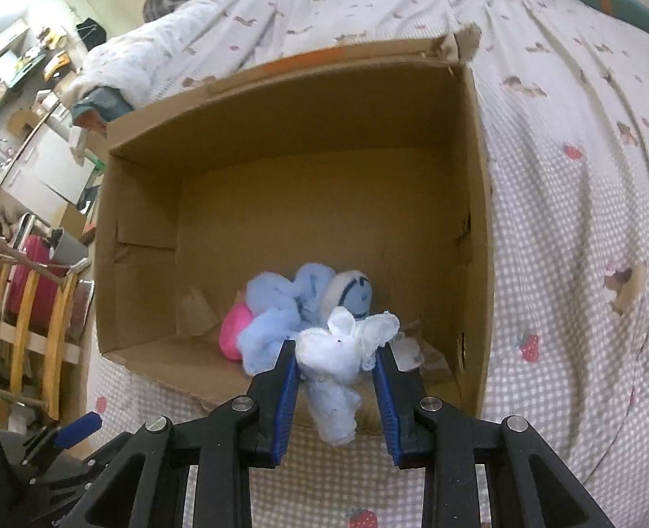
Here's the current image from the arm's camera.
Query: How far back from the lens is pixel (345, 158) (cm)?
Result: 23.0 centimetres.
Query: Camera-to-pixel (532, 374) range (cm)?
Result: 15.5 centimetres.
Query: Camera distance of pixel (443, 363) (cm)?
Result: 17.4 centimetres.
Query: how far away is pixel (152, 410) from the camera in this shot
I need it in cm.
Result: 22.9 centimetres.
Query: Could you estimate how far pixel (306, 163) is from the camera (cm)?
Result: 24.1 centimetres.
Query: Compared to pixel (520, 476), how much farther from the lens is pixel (264, 222) (cm)?
Result: 21.1 centimetres.
